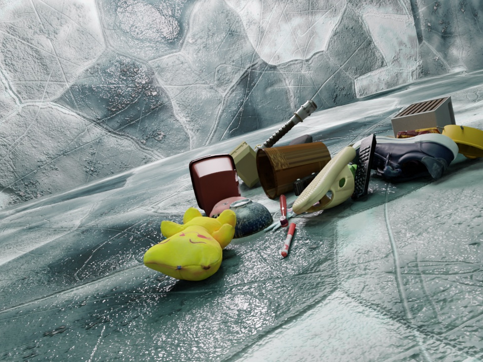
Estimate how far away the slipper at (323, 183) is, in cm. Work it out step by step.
Opposite edges: (355, 149), (296, 214)
Actual size across the view ≈ 18.8 cm
Size in pixels = √((355 - 296)² + (214 - 149)²) = 88 px
Focal length ≈ 460 px
Distance from the camera = focal length · actual size / size in pixels = 460 · 18.8 / 88 = 98.3 cm
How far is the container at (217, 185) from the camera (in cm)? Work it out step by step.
Opposite edges: (198, 158), (211, 216)
Actual size across the view ≈ 15.6 cm
Size in pixels = √((211 - 198)² + (216 - 158)²) = 59 px
Distance from the camera = focal length · actual size / size in pixels = 460 · 15.6 / 59 = 121.6 cm
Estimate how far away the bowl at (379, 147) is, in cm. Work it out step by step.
Opposite edges: (350, 145), (397, 139)
Actual size across the view ≈ 13.3 cm
Size in pixels = √((397 - 350)² + (145 - 139)²) = 47 px
Distance from the camera = focal length · actual size / size in pixels = 460 · 13.3 / 47 = 130.2 cm
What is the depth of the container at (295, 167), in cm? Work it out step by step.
Opposite edges: (257, 171), (331, 159)
Actual size across the view ≈ 19.5 cm
Size in pixels = √((331 - 257)² + (171 - 159)²) = 75 px
Distance from the camera = focal length · actual size / size in pixels = 460 · 19.5 / 75 = 119.6 cm
